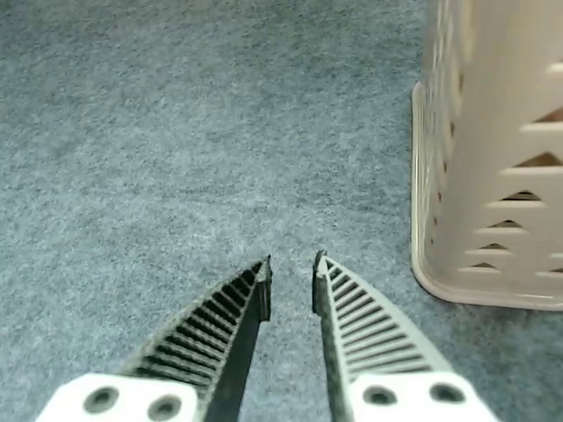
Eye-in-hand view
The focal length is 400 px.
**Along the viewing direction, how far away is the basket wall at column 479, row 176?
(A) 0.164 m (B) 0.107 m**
B

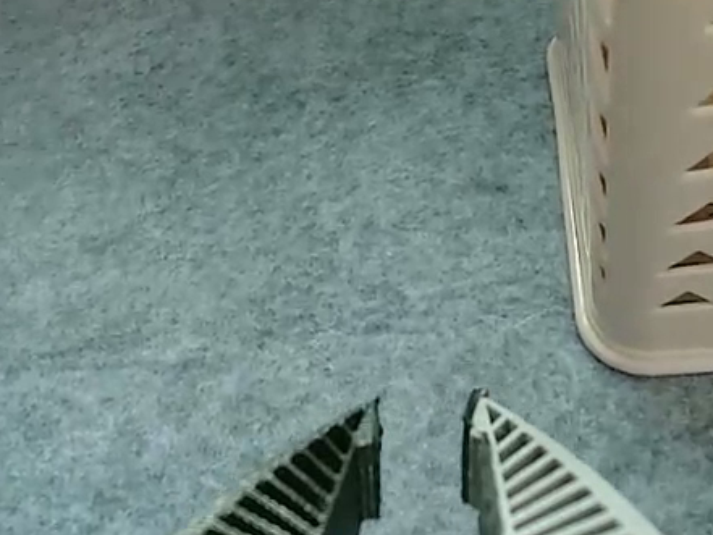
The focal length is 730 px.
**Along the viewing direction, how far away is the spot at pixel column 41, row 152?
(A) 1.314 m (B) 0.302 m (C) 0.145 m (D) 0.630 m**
B

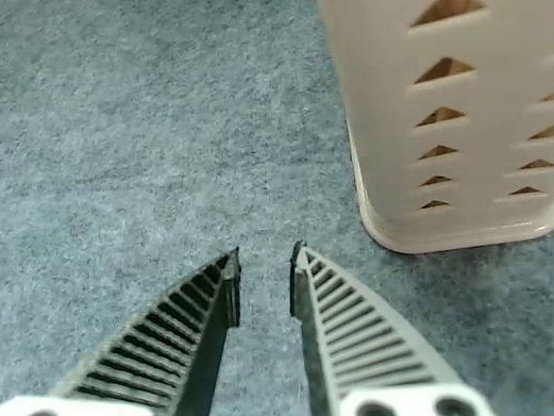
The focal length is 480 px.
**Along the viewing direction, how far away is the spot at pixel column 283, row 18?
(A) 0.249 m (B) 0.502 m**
A

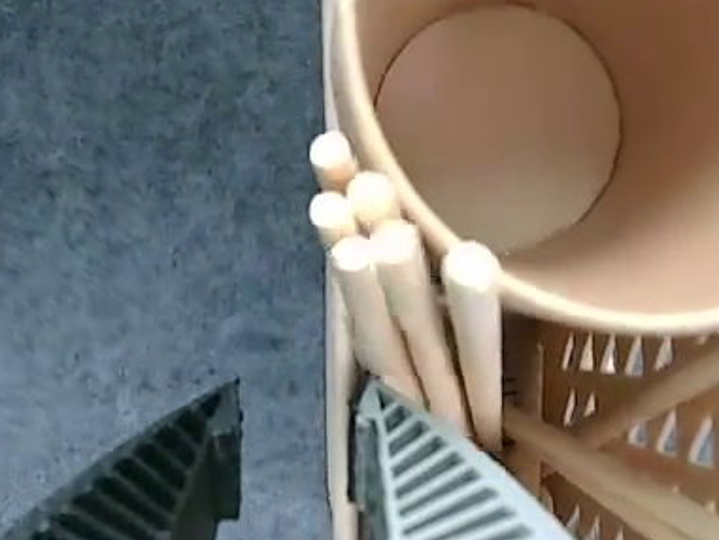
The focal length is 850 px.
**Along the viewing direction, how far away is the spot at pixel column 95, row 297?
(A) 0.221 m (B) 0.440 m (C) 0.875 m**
A

